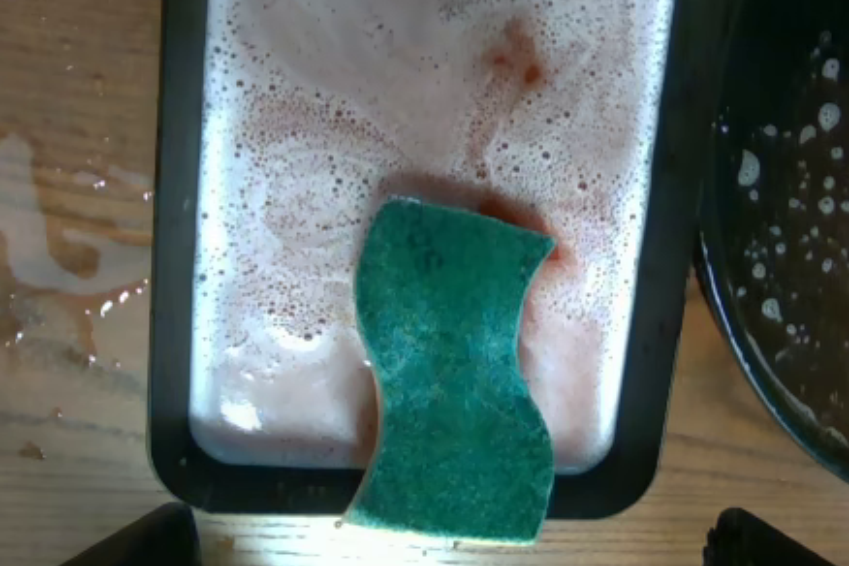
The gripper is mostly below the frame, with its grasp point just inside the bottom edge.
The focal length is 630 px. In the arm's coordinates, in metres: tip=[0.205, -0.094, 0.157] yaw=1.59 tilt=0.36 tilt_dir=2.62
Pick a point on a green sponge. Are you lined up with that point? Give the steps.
Green sponge: at (454, 363)
Where the gripper would land: (380, 355)
Error right in the image ≈ 0.026 m
Error up in the image ≈ -0.002 m
Image right, in the arm's axes = (cos(yaw), sin(yaw)) = (cos(1.59), sin(1.59)) = (-0.019, 1.000)
Image up, in the arm's axes = (-sin(yaw), cos(yaw)) = (-1.000, -0.019)
Move = error right × image right + error up × image up = 0.026 × (-0.019, 1.000) + (-0.002) × (-1.000, -0.019) = (0.002, 0.026) m
New position = tip + move = (0.205, -0.094) + (0.002, 0.026) = (0.207, -0.068) m
Length of the move = √(0.002² + 0.026²) = 0.026 m
Lined up (within 0.02 m)? 0.026 ≥ 0.02, so no
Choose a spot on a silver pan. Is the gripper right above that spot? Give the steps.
Silver pan: at (179, 258)
Where the gripper would land: (380, 355)
Error right in the image ≈ -0.071 m
Error up in the image ≈ 0.033 m
Image right, in the arm's axes = (cos(yaw), sin(yaw)) = (cos(1.59), sin(1.59)) = (-0.019, 1.000)
Image up, in the arm's axes = (-sin(yaw), cos(yaw)) = (-1.000, -0.019)
Move = error right × image right + error up × image up = -0.071 × (-0.019, 1.000) + 0.033 × (-1.000, -0.019) = (-0.032, -0.072) m
New position = tip + move = (0.205, -0.094) + (-0.032, -0.072) = (0.173, -0.166) m
Length of the move = √((-0.032)² + (-0.072)²) = 0.079 m
Lined up (within 0.02 m)? 0.079 ≥ 0.02, so no
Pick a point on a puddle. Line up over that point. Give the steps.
Puddle: at (4, 212)
Where the gripper would land: (380, 355)
Error right in the image ≈ -0.134 m
Error up in the image ≈ 0.051 m
Image right, in the arm's axes = (cos(yaw), sin(yaw)) = (cos(1.59), sin(1.59)) = (-0.019, 1.000)
Image up, in the arm's axes = (-sin(yaw), cos(yaw)) = (-1.000, -0.019)
Move = error right × image right + error up × image up = -0.134 × (-0.019, 1.000) + 0.051 × (-1.000, -0.019) = (-0.048, -0.135) m
New position = tip + move = (0.205, -0.094) + (-0.048, -0.135) = (0.157, -0.229) m
Length of the move = √((-0.048)² + (-0.135)²) = 0.143 m
Lined up already (within 0.02 m)? 0.143 ≥ 0.02, so no
